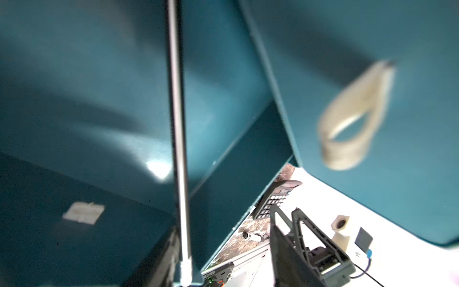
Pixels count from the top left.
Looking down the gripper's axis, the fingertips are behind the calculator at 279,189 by 27.2 cm.
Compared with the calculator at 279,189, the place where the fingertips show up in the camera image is lower.
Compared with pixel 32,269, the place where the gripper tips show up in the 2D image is higher.
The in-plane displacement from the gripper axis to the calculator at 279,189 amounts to 15.0 cm to the right and 21.2 cm down.
